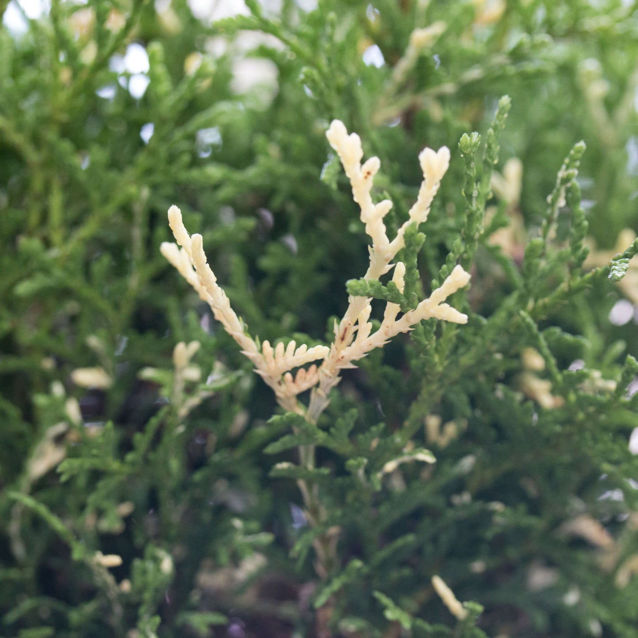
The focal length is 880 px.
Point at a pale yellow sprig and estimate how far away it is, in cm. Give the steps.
Pixel: (358, 306)
Endpoints: (248, 357), (447, 166)
Size in pixels = sqrt((447 - 248)^2 + (357 - 166)^2) = 276 px
True size: about 5.3 cm
Depth = focal length * true size / size in pixels = 880 * 5.3 / 276 = 16.9 cm
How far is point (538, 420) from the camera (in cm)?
20.6
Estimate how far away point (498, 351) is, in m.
0.197
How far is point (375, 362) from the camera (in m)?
0.205
